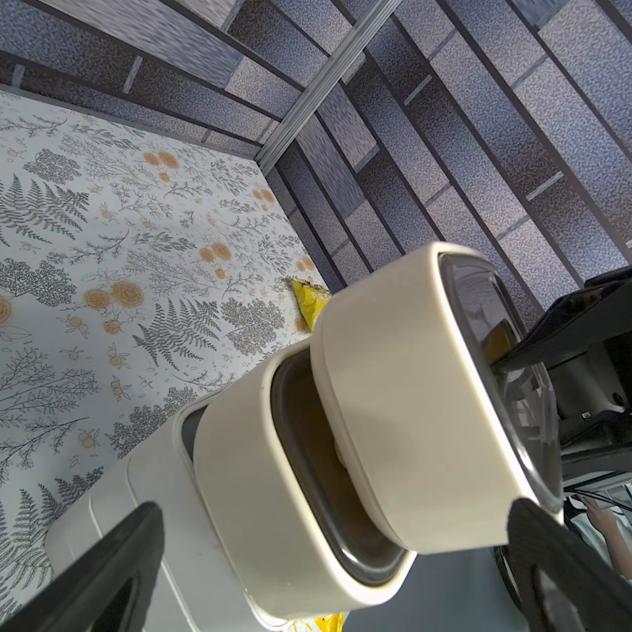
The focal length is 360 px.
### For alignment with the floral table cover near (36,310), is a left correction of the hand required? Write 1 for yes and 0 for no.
1

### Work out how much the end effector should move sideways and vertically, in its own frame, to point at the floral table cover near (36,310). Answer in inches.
left 12.8 in, then down 3.4 in

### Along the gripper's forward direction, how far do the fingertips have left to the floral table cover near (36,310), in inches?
11.4 in

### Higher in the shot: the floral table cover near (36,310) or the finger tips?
the floral table cover near (36,310)

